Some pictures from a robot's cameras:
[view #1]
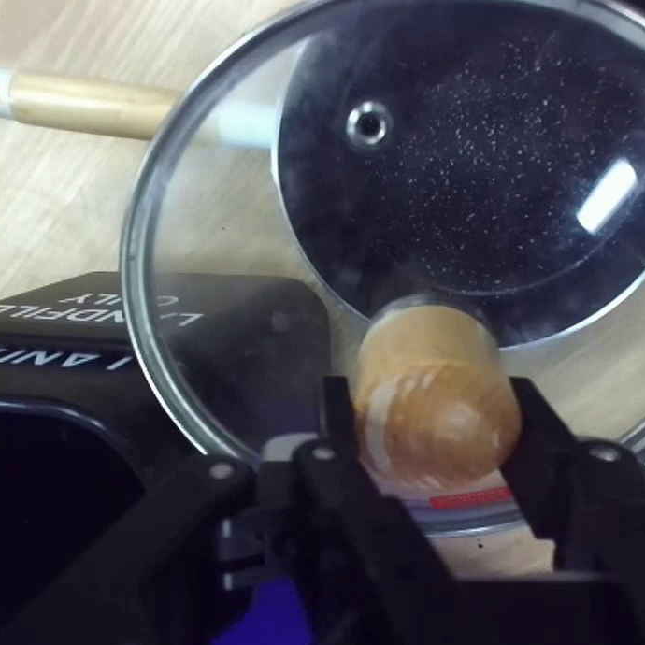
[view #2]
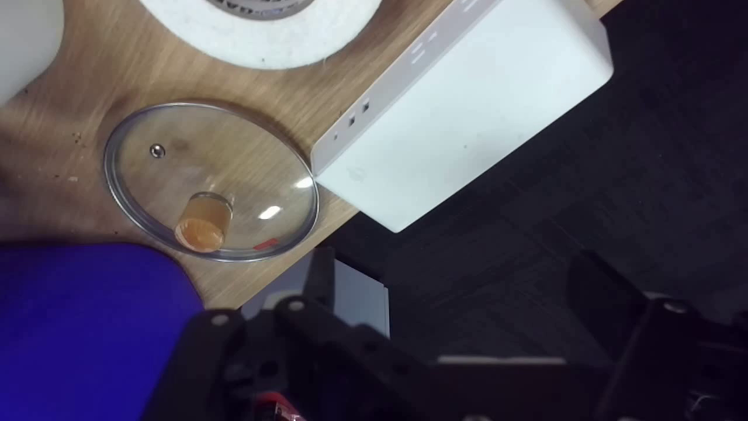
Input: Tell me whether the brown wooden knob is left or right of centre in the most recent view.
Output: Left.
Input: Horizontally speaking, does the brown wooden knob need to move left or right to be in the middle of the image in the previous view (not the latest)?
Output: Left.
